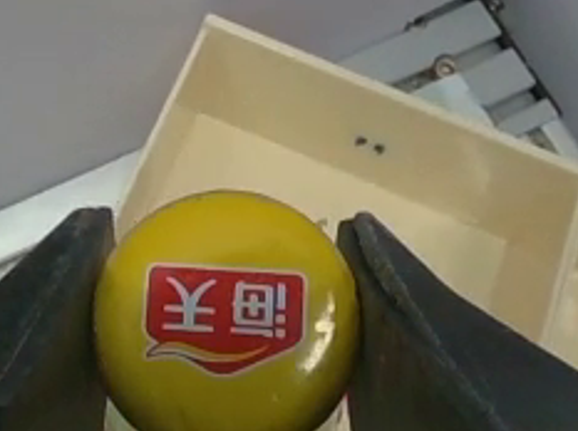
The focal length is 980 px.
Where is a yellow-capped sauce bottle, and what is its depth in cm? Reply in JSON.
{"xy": [224, 300], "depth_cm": 11.0}
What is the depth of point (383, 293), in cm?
10.9
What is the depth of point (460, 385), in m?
0.082
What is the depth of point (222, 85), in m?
0.383
